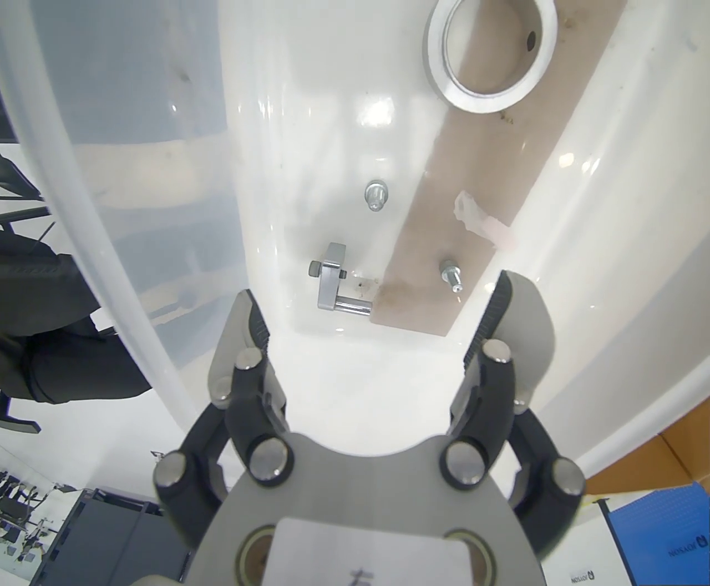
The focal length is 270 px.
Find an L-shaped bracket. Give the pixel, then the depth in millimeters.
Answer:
[334,286], 172 millimeters

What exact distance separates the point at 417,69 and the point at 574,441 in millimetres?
310

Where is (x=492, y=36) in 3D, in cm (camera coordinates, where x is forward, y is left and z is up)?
(10.6, -5.1, 10.0)

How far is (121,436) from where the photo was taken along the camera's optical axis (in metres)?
1.96

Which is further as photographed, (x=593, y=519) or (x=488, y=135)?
(x=593, y=519)

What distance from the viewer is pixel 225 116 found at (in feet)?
0.40

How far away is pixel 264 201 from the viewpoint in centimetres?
14.7

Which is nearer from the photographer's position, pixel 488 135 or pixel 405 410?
pixel 488 135

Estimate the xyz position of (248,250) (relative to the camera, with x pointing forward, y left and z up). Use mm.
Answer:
(166, 76, 17)

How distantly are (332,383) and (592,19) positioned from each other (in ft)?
0.94

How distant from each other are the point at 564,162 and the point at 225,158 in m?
0.17

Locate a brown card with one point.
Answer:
[472, 166]

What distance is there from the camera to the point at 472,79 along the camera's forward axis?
0.12 meters

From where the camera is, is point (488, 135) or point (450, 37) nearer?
point (450, 37)

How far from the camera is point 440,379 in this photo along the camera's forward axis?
9.76 inches

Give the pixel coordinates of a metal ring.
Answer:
(492, 49)

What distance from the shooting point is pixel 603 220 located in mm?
154

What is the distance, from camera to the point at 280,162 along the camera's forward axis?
0.443ft

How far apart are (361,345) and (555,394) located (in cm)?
20.7

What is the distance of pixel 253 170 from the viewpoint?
5.39 inches
